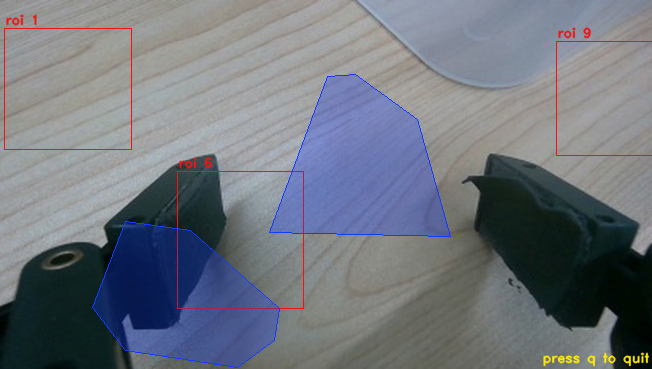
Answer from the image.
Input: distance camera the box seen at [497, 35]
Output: 137 millimeters.
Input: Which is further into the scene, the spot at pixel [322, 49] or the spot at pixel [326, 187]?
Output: The spot at pixel [322, 49].
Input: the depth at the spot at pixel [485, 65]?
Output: 131 millimeters.
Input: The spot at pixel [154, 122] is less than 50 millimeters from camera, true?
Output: No.
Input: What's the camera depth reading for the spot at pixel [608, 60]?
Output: 132 millimeters.
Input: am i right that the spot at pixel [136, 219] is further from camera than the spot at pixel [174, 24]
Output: No.
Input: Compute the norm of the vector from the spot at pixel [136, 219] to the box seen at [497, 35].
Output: 143 millimeters.
